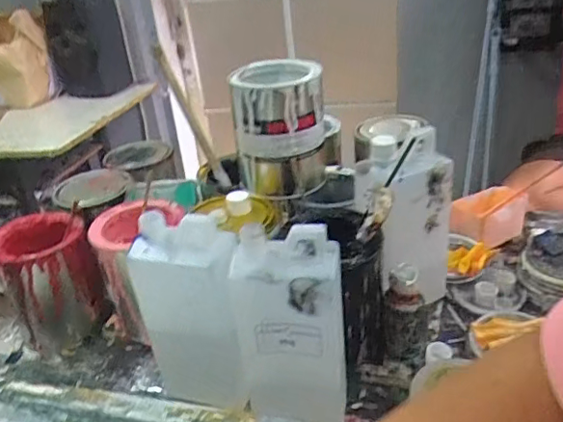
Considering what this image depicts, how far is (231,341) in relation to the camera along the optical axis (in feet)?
1.680

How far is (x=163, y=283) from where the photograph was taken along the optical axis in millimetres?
507

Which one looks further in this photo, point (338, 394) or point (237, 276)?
point (338, 394)

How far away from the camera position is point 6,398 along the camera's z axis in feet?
1.858

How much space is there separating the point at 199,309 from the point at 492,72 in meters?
1.808

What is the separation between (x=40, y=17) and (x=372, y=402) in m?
1.781

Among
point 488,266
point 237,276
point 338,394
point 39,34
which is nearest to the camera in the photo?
point 237,276

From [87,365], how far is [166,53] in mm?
1686

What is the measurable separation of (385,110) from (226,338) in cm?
202.4

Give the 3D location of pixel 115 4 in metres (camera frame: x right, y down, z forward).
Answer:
(-0.581, -0.722, 1.893)

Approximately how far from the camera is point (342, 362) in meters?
0.496

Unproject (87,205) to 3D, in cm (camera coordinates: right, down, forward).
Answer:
(-25.7, -0.7, 71.7)

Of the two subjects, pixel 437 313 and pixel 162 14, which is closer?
pixel 437 313

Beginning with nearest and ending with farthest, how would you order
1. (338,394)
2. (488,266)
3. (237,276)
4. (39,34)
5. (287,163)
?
1. (237,276)
2. (338,394)
3. (287,163)
4. (488,266)
5. (39,34)

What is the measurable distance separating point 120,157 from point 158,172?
0.085m

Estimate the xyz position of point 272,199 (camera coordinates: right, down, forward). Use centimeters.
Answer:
(-1.1, -1.3, 64.3)

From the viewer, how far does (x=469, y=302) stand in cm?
68.1

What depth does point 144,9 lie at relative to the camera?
6.441ft

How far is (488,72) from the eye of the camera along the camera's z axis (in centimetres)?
195.8

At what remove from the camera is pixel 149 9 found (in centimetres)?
198.0

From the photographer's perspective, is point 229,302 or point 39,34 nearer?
point 229,302

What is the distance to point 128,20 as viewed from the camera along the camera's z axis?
1.952 m

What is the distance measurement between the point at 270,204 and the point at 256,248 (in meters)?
0.166
